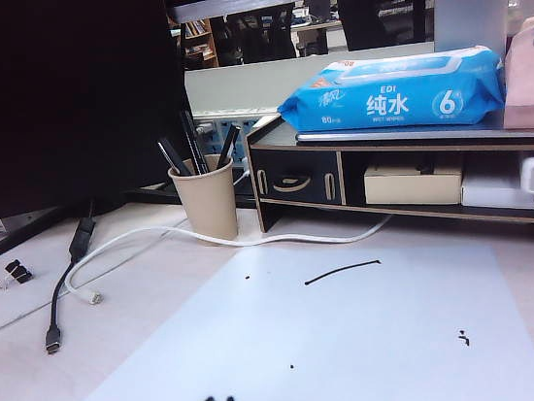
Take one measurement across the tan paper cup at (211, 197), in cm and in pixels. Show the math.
True size ≈ 6.2 cm
Opposite edges: (181, 200), (234, 196)
Size in the image = √((234 - 181)² + (200 - 196)²) = 53 px
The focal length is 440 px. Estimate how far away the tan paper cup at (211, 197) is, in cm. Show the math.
Depth = focal length × true size / size in the image = 440 × 6.2 / 53 = 51.5 cm
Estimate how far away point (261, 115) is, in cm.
69.5
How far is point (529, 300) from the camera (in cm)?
35.4
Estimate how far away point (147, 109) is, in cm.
56.5
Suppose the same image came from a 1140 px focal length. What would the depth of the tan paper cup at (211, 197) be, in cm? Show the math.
Depth = focal length × true size / size in the image = 1140 × 6.2 / 53 = 133.4 cm
